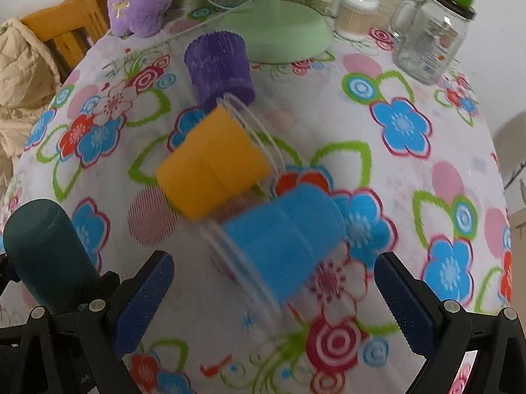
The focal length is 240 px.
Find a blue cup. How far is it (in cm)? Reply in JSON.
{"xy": [283, 238], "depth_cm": 13.8}
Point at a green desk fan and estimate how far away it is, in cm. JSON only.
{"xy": [275, 21], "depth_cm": 29.0}
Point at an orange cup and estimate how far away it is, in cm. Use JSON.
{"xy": [212, 167], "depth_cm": 16.1}
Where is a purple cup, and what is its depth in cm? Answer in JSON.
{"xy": [218, 66], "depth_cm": 20.6}
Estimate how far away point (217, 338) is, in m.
0.163
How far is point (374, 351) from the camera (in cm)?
15.8
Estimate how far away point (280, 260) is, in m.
0.131
